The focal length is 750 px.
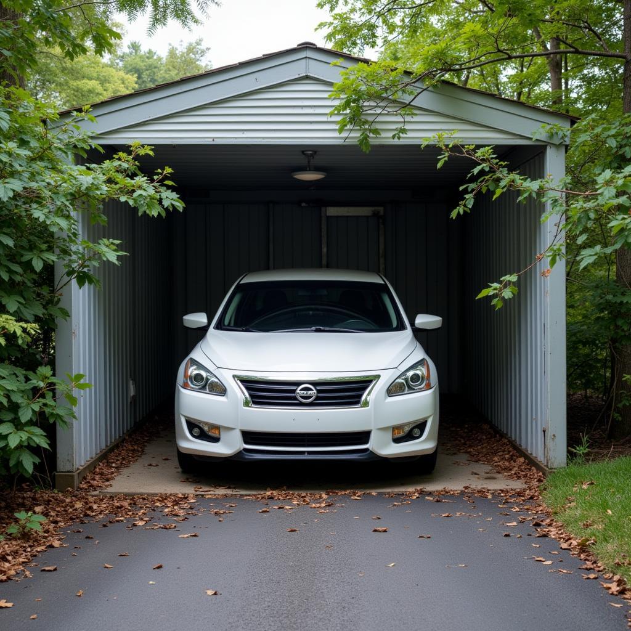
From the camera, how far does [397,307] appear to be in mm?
7902

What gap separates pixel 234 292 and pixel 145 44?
227 feet

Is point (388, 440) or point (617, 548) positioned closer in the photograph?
point (617, 548)

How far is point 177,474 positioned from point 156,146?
332cm

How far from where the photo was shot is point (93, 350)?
7.40 meters

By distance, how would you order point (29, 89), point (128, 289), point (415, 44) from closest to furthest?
point (128, 289), point (415, 44), point (29, 89)

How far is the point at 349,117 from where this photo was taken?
6.99 m

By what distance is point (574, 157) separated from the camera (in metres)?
10.9

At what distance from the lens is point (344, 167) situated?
9.75 m

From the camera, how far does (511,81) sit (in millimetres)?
13719

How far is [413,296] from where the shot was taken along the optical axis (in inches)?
494

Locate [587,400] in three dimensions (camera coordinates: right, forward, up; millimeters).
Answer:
(3727, 10312, -1169)

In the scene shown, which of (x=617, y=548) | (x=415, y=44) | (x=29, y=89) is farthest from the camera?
(x=29, y=89)

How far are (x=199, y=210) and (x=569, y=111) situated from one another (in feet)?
20.5

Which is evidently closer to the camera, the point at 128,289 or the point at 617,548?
the point at 617,548

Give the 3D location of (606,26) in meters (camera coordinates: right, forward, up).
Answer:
(4.31, 11.16, 4.29)

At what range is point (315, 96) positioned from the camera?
285 inches

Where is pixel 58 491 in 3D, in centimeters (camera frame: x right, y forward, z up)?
(-228, 666, -156)

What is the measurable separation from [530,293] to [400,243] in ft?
16.6

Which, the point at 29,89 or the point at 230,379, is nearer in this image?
the point at 230,379

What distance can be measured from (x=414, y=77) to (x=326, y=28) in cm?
601

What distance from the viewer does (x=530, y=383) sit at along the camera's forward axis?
756 cm

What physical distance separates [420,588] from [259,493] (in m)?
2.51
